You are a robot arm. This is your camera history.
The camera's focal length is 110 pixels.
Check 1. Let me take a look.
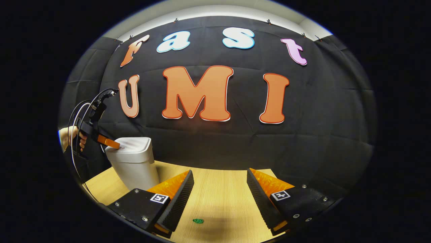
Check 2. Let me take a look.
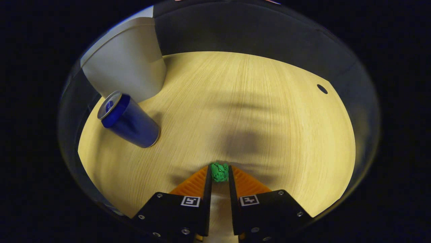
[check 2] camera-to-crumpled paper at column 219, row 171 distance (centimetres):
13
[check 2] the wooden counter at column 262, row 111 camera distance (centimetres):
18
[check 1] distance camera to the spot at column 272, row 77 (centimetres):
46
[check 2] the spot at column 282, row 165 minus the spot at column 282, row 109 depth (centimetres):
-5
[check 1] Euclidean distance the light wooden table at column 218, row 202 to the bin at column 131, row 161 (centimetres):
41
